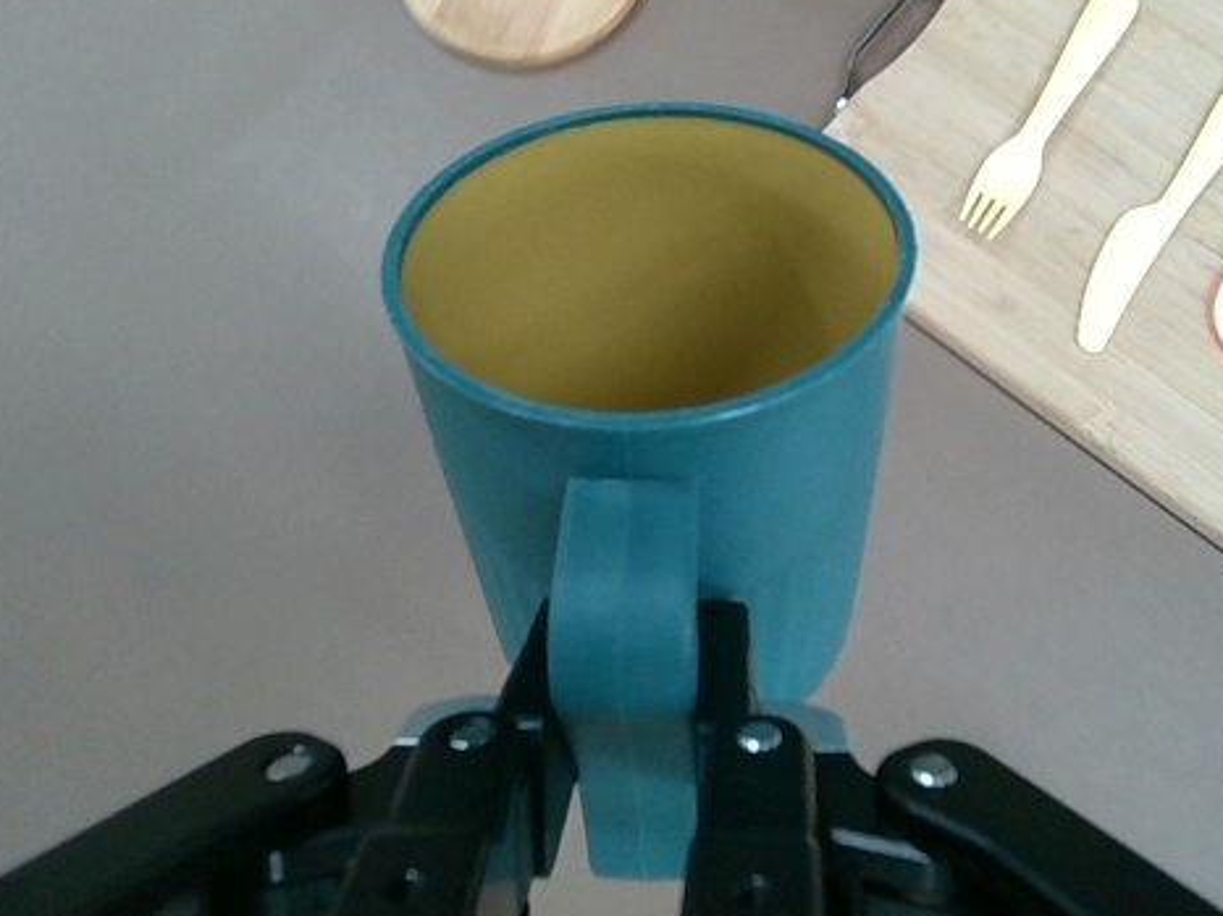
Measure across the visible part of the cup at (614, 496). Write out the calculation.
True size ≈ 6.7 cm
Opposite edges: (467, 546), (885, 406)
Apparent size = √((885 − 467)² + (546 − 406)²) = 441 px
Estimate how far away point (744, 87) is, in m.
0.53
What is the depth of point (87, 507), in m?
0.48
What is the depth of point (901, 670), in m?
0.44
